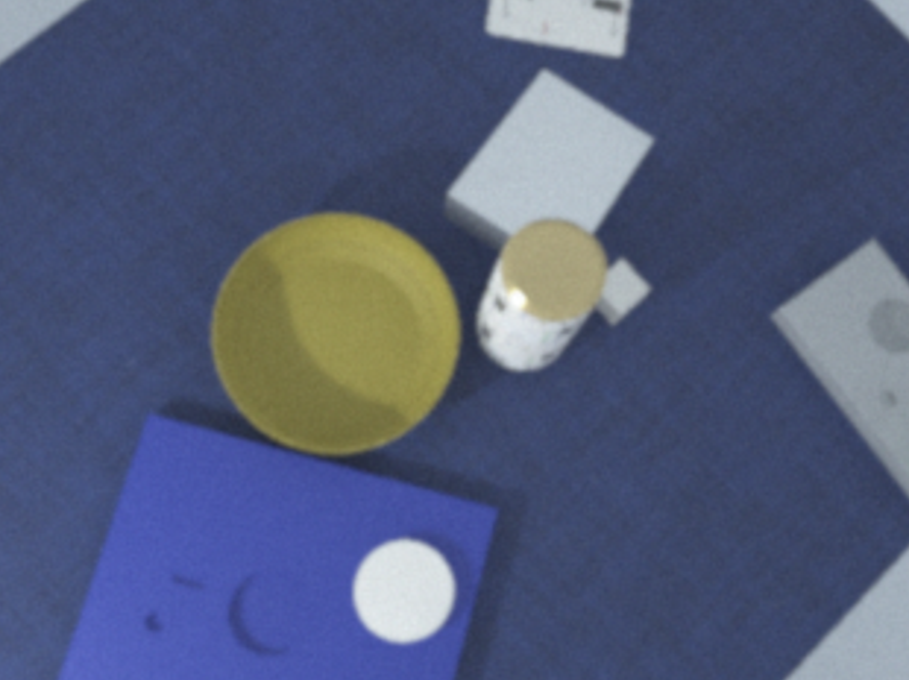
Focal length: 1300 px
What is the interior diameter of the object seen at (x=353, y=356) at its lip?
131 mm.
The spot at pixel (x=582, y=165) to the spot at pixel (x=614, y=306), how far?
90 mm.
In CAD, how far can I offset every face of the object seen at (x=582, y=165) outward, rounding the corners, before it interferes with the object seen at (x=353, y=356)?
33 mm.
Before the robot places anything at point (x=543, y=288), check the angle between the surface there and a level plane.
1 degree.
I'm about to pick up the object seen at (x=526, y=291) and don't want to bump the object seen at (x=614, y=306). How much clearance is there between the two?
17 mm.
